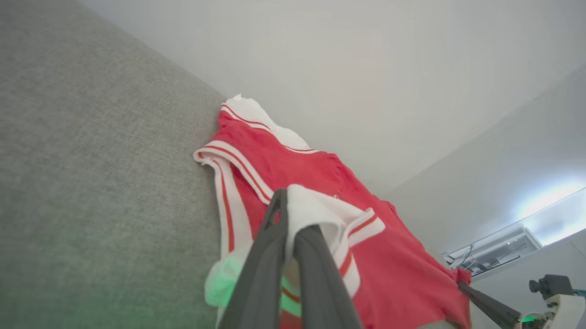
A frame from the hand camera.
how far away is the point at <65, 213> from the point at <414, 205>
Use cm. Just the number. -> 92.6
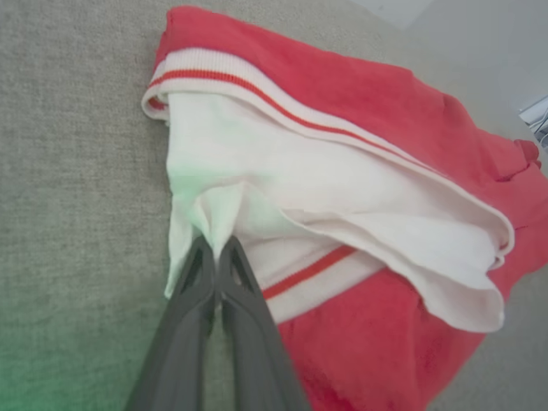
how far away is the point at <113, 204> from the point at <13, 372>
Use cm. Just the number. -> 5.7
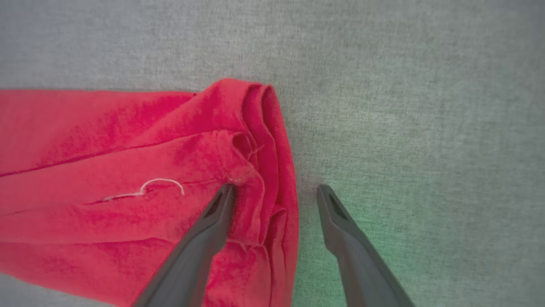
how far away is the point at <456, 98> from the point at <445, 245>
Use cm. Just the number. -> 7.0
